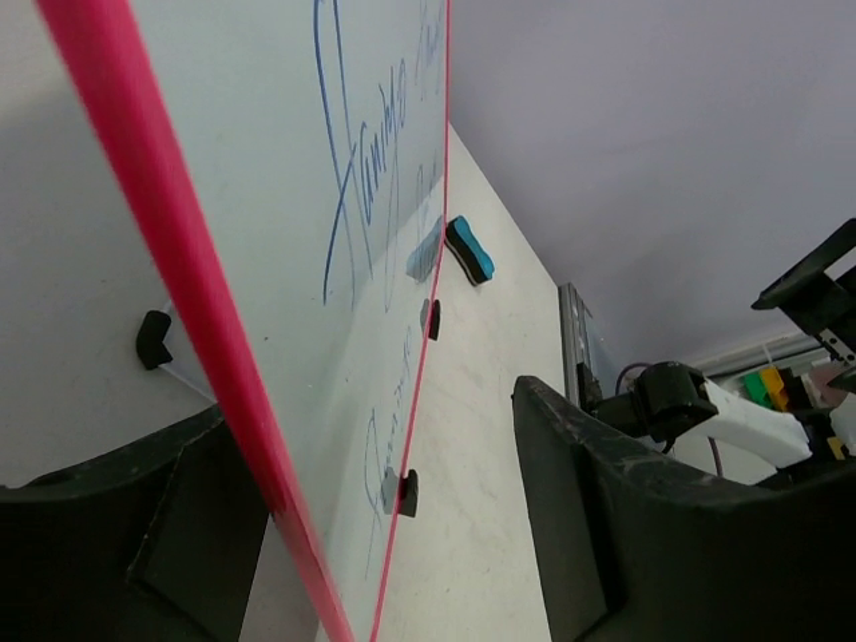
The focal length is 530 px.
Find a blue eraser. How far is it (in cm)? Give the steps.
Position in the image: (474, 260)
Edges: (450, 222), (487, 280)
Size in the image = sqrt((487 - 450)**2 + (280 - 222)**2) = 69 px
True size ~ 7.2 cm
Distance = focal length * true size / size in the image = 530 * 7.2 / 69 = 55.3 cm
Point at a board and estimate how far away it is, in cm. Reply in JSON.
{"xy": [272, 133], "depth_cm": 8.3}
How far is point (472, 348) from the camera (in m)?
0.499
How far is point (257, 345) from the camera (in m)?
0.082
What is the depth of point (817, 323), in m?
0.493
